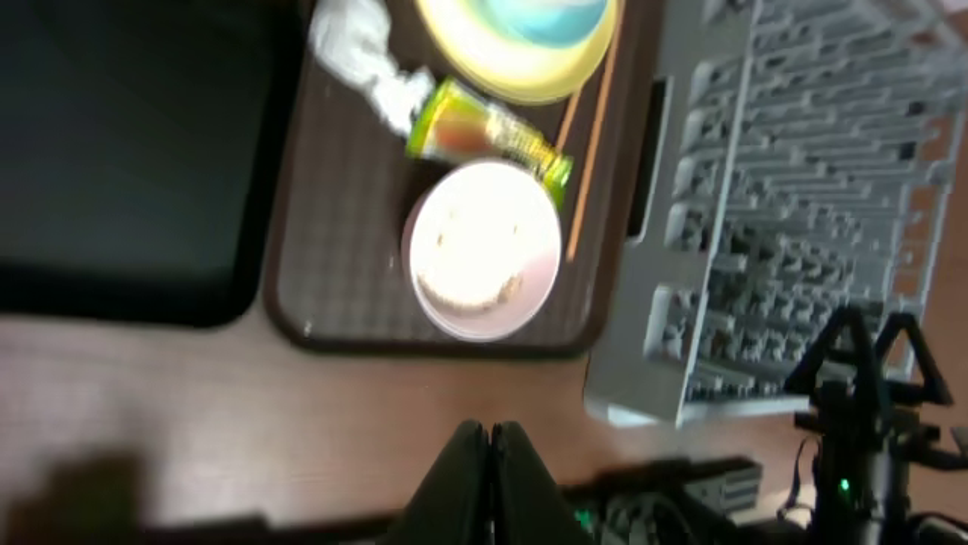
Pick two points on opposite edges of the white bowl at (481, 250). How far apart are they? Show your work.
Actual size ≈ 11.6 cm
Opposite edges: (428, 195), (541, 307)
Size in the image = sqrt((541 - 428)^2 + (307 - 195)^2) = 159 px
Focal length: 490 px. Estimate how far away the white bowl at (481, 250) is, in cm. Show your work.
Distance from the camera = focal length * actual size / size in the image = 490 * 11.6 / 159 = 35.7 cm
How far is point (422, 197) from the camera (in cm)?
33.0
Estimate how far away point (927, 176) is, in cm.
64.6
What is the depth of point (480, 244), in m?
0.372
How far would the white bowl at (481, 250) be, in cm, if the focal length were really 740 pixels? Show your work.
Distance from the camera = focal length * actual size / size in the image = 740 * 11.6 / 159 = 54.0 cm
